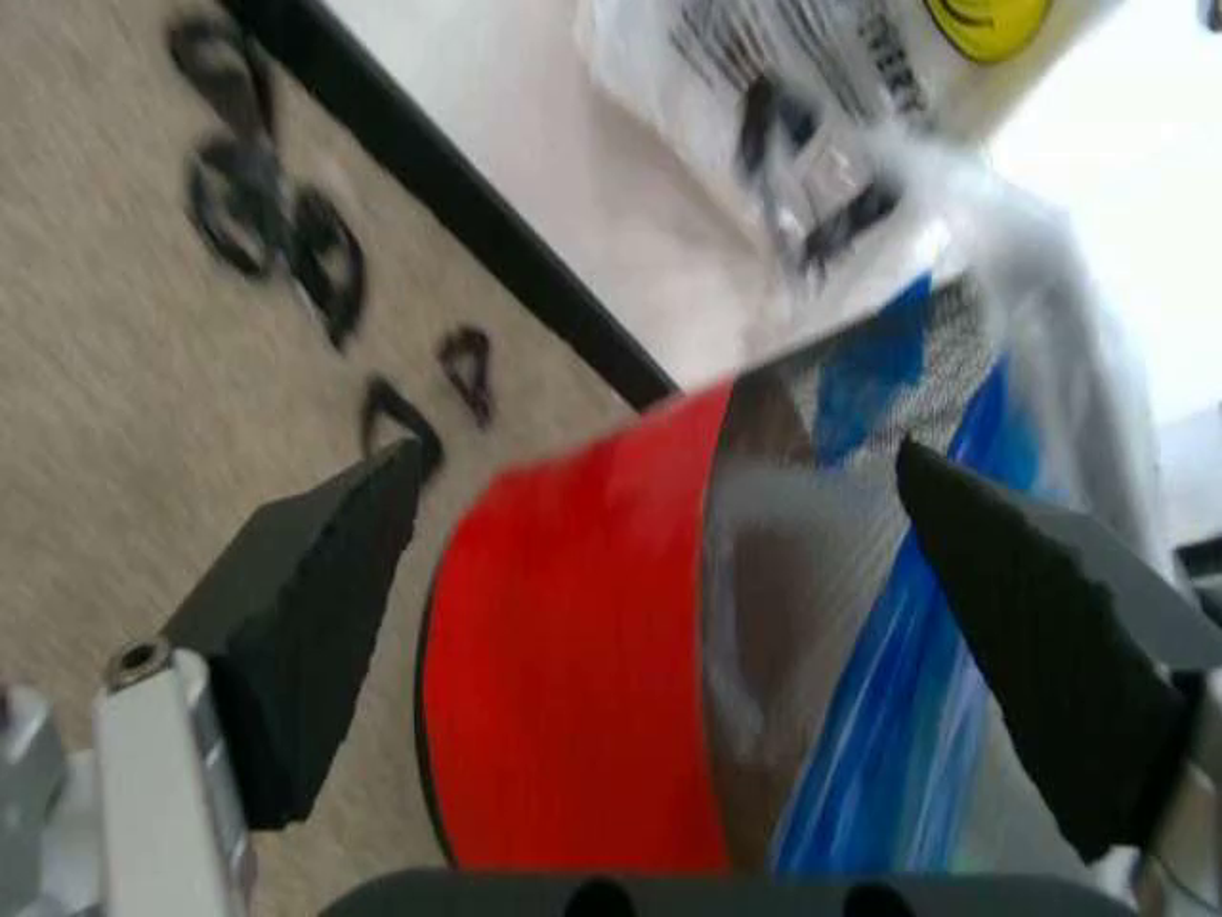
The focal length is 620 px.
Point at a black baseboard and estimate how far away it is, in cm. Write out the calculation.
Pixel: (499, 230)
Endpoints: (431, 211), (475, 168)
Size in pixels = sqrt((475 - 431)^2 + (211 - 168)^2) = 62 px
Real size: about 4.5 cm
Depth = focal length * real size / size in pixels = 620 * 4.5 / 62 = 45.0 cm
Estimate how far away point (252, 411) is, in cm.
34.7
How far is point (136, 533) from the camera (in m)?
0.293
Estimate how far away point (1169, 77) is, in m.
0.291
